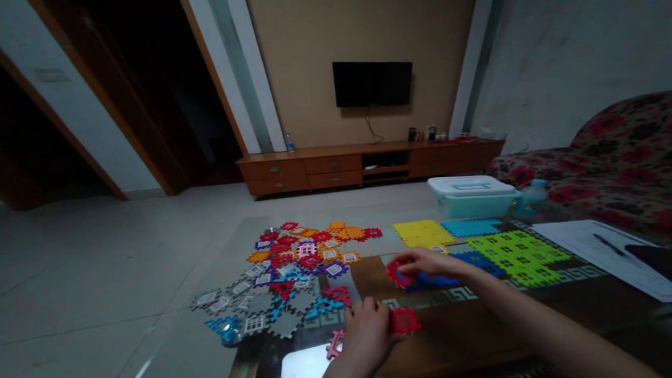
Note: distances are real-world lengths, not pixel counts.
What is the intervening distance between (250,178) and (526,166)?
194.8 cm

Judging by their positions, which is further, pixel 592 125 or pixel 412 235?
pixel 592 125

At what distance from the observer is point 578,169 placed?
3.665 ft

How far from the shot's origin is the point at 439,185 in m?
0.722

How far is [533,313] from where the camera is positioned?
0.745 feet

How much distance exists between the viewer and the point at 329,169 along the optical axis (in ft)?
6.414

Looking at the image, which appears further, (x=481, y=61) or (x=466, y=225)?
(x=481, y=61)

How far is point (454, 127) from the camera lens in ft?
7.838

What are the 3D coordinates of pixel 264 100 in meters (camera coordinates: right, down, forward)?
(-0.591, -0.982, 1.889)

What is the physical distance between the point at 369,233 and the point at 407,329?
0.343 meters

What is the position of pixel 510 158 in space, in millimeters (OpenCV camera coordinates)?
(1044, -241, 1168)

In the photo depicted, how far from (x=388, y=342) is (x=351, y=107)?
2277 mm

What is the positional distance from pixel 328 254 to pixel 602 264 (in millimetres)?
678

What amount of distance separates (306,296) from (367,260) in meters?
0.435

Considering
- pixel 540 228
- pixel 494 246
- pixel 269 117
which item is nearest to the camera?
pixel 494 246

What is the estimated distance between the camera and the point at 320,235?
0.647 metres

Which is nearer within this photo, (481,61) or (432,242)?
(432,242)

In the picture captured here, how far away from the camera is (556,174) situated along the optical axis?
1074 millimetres

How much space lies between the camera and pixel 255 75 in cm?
175.2

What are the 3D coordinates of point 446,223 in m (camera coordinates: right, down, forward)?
(0.371, 0.155, 0.659)

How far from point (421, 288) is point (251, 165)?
1.718m

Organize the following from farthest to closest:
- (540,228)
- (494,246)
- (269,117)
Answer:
1. (269,117)
2. (540,228)
3. (494,246)

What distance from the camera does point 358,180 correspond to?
2.086 m
